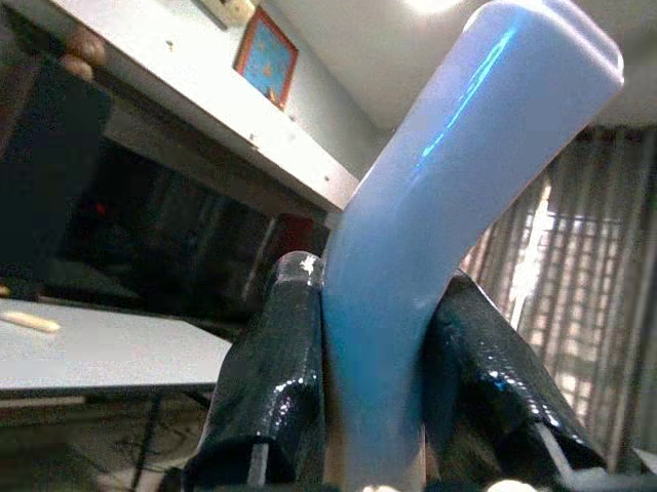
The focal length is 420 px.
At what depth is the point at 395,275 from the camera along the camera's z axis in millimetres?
67

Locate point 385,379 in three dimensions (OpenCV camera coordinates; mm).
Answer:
(10, 24, 71)

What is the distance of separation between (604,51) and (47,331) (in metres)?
1.097

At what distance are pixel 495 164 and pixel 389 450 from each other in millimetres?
53

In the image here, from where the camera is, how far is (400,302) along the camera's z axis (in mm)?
68

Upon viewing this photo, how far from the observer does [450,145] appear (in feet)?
0.209

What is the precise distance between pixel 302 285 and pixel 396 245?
0.76 inches

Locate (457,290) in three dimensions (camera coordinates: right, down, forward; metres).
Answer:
(0.023, 0.009, 0.074)

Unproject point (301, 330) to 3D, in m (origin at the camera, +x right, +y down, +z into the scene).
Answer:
(-0.004, 0.013, 0.061)

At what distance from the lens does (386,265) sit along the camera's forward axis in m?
0.067

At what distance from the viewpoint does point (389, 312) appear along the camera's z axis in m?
0.069

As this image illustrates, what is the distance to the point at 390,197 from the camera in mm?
67

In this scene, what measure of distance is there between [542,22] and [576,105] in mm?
13

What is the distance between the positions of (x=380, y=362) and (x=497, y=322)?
2.0 cm

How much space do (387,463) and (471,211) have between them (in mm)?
47

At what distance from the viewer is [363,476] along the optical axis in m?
0.077

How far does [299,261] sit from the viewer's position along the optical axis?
9.0 cm

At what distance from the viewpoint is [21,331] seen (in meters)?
0.890
